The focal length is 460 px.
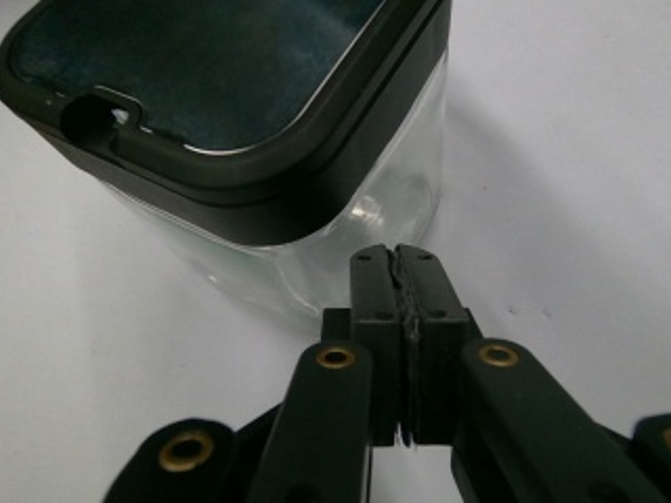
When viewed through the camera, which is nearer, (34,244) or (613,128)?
(613,128)

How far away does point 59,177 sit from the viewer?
7.65 inches

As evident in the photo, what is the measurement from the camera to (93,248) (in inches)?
6.87

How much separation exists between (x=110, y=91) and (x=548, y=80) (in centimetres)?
15.9

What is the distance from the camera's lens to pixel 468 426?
0.07m

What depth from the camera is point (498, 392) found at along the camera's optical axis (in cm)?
6.0

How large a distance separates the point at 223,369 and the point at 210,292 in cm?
2.8

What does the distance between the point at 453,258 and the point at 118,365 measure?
115 mm

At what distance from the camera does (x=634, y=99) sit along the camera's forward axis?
0.537ft

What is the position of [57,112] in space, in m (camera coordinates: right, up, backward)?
(-0.048, 0.024, -0.080)

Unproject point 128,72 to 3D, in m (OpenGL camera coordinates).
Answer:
(-0.037, 0.033, -0.084)

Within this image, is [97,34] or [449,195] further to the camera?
[449,195]

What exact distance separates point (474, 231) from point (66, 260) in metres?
0.15

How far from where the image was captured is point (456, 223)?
15.3 cm

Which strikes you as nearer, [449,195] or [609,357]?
[609,357]

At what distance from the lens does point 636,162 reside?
152 mm

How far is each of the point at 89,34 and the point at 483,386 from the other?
0.10 m

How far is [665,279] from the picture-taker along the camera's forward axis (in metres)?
0.13

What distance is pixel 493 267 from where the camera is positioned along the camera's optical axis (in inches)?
5.67

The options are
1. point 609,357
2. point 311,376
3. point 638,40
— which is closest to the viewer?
point 311,376

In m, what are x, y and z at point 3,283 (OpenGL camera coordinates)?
(-0.124, -0.012, -0.174)

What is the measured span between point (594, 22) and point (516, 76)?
4.4cm

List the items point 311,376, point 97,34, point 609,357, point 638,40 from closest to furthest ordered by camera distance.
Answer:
point 311,376, point 97,34, point 609,357, point 638,40
